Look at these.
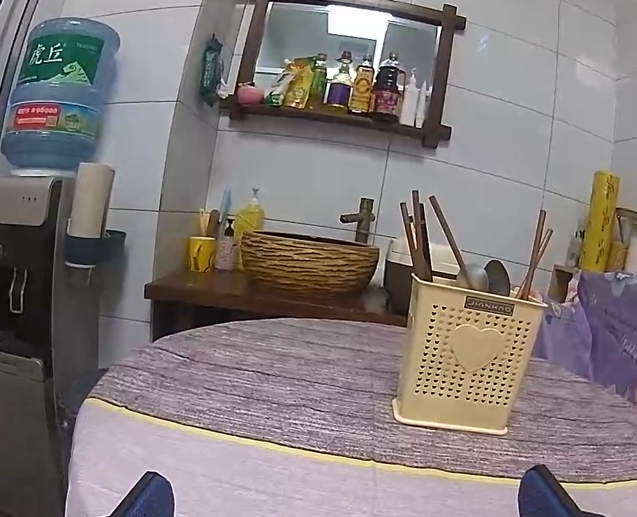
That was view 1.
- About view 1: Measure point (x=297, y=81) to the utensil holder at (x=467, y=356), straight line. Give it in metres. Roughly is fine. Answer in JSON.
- {"estimate_m": 1.2}
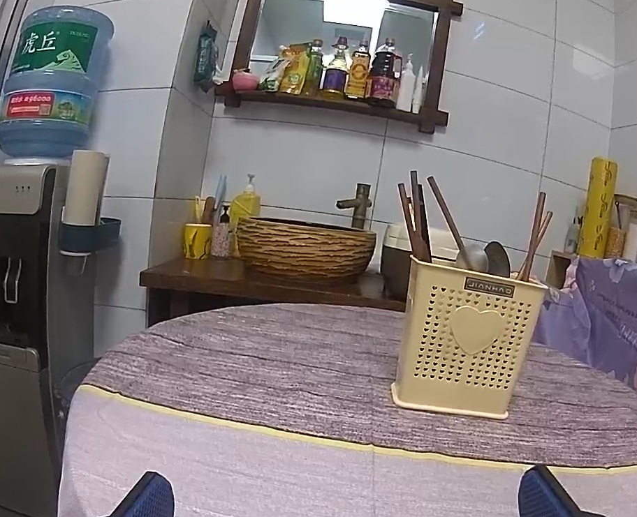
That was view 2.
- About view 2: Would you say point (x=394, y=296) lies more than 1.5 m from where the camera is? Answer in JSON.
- {"estimate": false}
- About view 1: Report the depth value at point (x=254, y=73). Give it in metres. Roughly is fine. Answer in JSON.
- {"estimate_m": 1.4}
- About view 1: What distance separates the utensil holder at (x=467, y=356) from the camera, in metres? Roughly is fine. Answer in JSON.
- {"estimate_m": 0.4}
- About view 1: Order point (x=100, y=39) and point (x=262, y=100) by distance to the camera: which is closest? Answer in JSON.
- {"estimate": "point (x=100, y=39)"}
